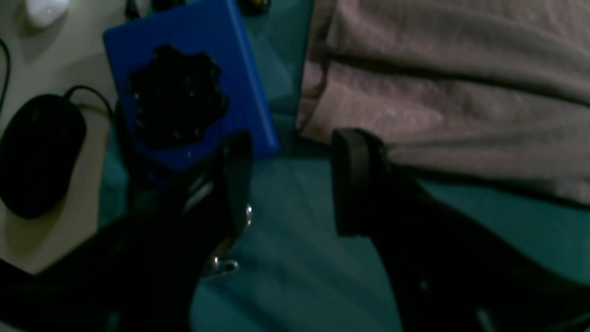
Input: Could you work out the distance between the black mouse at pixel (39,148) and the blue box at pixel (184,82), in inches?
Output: 6.1 inches.
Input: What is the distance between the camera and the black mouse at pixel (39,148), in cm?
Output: 20.5 centimeters.
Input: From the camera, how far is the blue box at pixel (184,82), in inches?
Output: 6.3 inches.
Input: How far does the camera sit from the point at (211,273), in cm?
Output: 19.9 centimeters.
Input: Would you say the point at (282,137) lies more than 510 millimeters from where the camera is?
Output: Nope.
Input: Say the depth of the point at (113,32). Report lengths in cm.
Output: 18.5 centimeters.
